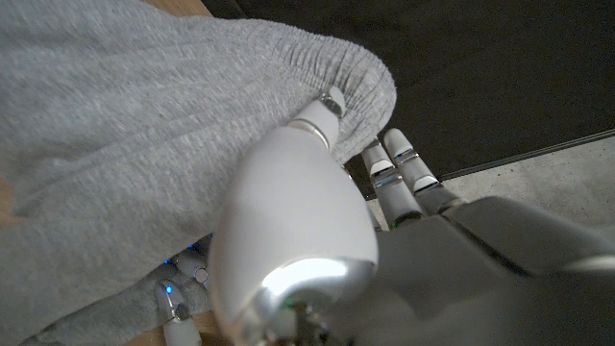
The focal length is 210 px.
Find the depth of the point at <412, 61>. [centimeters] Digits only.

40.7

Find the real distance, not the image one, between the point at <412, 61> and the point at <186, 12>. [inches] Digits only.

15.5

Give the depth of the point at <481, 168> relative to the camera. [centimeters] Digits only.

66.0

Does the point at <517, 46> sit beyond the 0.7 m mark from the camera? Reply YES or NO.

NO

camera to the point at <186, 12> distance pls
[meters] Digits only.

0.324

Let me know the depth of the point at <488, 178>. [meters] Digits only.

0.728

